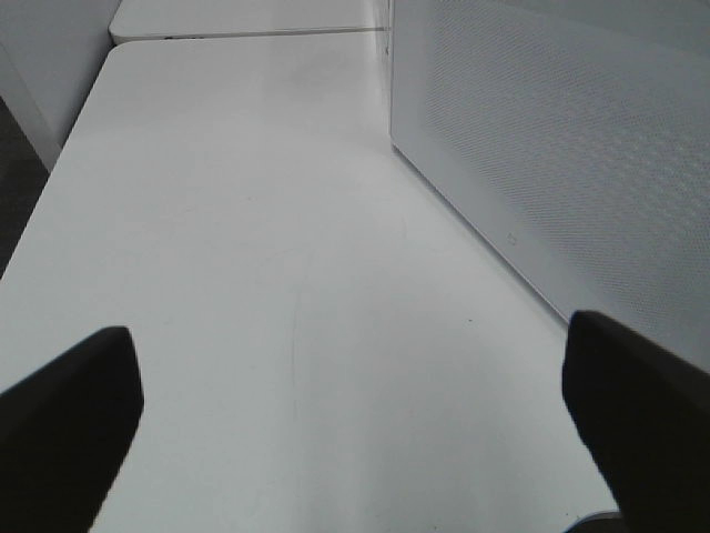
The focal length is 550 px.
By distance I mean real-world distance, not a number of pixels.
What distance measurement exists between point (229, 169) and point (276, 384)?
0.238 meters

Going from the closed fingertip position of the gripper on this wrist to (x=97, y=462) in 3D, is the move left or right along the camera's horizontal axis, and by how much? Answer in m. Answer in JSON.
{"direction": "left", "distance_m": 0.047}

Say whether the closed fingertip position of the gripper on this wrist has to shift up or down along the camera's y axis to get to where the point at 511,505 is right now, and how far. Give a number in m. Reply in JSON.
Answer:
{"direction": "down", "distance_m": 0.129}

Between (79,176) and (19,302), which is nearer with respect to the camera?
(19,302)

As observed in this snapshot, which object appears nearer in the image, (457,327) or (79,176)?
(457,327)

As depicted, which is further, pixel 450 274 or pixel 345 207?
pixel 345 207

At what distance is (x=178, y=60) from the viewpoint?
2.199 ft

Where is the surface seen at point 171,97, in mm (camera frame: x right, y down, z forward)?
(-205, -164, 622)

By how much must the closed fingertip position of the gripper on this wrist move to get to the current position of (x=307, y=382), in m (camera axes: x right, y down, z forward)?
(-0.032, 0.069, 0.272)

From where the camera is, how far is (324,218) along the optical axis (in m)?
0.495

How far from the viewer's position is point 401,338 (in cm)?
41.4

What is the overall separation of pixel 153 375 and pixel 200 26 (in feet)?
1.631

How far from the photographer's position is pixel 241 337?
41.8cm

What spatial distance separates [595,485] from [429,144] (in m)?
0.282

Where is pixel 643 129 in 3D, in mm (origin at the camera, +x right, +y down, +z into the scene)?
(148, -58, 282)

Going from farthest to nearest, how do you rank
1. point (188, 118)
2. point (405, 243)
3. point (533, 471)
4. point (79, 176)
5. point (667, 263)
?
1. point (188, 118)
2. point (79, 176)
3. point (405, 243)
4. point (533, 471)
5. point (667, 263)

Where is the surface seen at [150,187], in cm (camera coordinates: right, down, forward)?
(-19.4, -5.3, 52.8)

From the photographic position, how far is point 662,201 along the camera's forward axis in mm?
289

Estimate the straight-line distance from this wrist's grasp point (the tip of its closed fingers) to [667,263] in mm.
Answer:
251

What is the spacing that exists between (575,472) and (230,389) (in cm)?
23.5

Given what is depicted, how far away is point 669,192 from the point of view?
28.4cm

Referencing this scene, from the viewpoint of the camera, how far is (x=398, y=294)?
0.440m

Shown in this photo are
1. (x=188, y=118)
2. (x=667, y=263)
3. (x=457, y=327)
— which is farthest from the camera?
(x=188, y=118)

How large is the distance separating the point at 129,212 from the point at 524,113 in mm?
356

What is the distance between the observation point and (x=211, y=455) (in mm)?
362

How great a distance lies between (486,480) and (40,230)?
42.6 cm

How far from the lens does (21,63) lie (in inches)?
20.36
